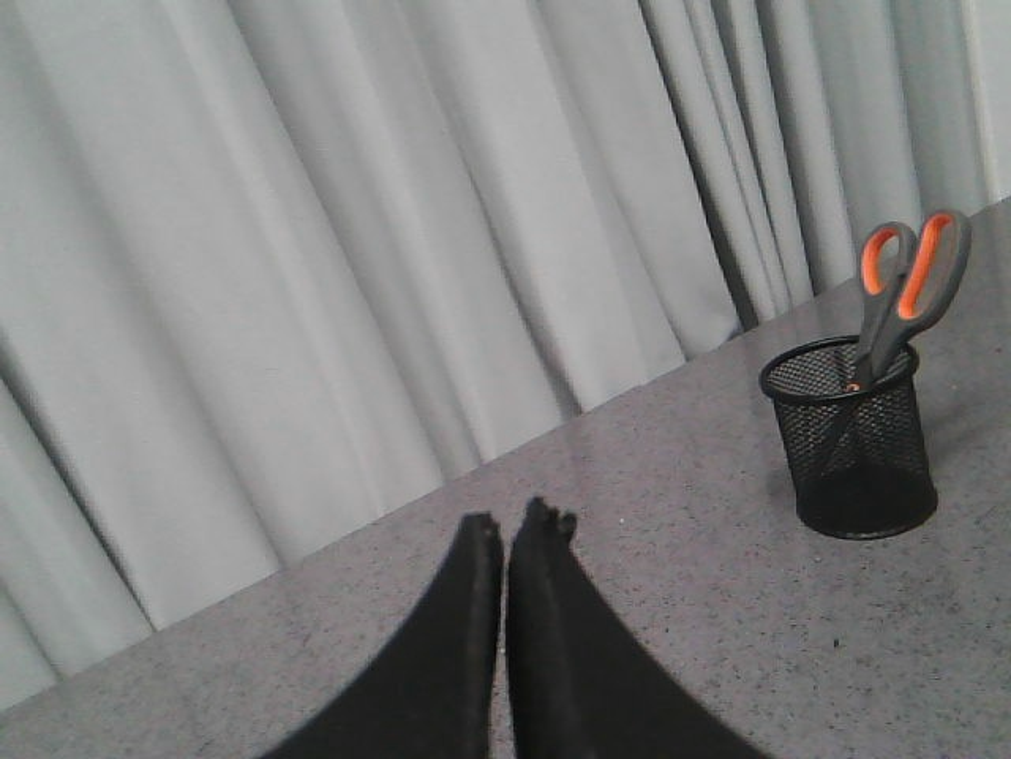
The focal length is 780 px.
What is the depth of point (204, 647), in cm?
58.2
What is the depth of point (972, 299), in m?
0.733
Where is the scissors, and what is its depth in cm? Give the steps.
Position in the image: (907, 299)
Edges: (865, 297), (948, 306)
Apparent size = sqrt((948 - 865)^2 + (306 - 297)^2) = 83 px
Actual size ≈ 4.9 cm
Depth = focal length * actual size / apparent size = 780 * 4.9 / 83 = 46.0 cm
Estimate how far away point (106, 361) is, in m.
0.577
